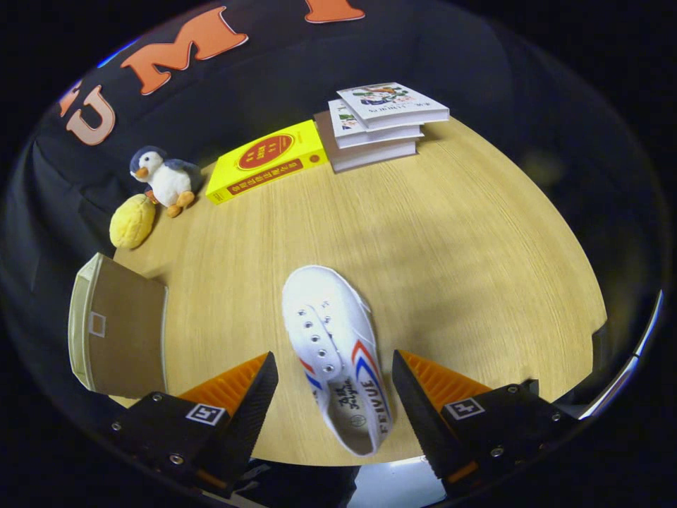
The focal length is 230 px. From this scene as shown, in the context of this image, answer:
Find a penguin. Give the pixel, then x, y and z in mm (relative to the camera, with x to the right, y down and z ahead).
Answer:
(166, 178), at (-408, -215, 411)

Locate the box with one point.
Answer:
(118, 331)

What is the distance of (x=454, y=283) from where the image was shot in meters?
0.240

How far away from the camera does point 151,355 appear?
26.3cm

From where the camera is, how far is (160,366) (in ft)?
0.881

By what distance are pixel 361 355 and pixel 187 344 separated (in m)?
0.284

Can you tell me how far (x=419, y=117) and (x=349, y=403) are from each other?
0.444 m

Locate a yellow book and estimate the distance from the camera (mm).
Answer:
(266, 161), 404 mm

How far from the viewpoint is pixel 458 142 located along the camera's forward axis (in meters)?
0.366

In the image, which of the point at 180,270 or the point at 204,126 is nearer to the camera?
the point at 180,270

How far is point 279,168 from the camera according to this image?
1.314 feet

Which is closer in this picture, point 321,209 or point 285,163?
point 321,209

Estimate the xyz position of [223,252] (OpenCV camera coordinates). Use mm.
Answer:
(-195, -4, 359)

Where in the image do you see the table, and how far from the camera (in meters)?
(471,233), 0.264 meters

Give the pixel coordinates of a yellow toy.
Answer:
(132,221)

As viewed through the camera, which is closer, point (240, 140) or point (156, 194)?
point (156, 194)

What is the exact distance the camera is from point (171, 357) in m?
0.277

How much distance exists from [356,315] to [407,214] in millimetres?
179

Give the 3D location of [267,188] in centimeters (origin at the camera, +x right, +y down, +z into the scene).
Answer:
(-13.5, -14.7, 41.5)

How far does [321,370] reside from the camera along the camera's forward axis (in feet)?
0.604

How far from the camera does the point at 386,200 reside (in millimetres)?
327

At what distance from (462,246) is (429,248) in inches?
1.69

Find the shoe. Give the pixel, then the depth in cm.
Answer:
[337, 353], 19.0 cm
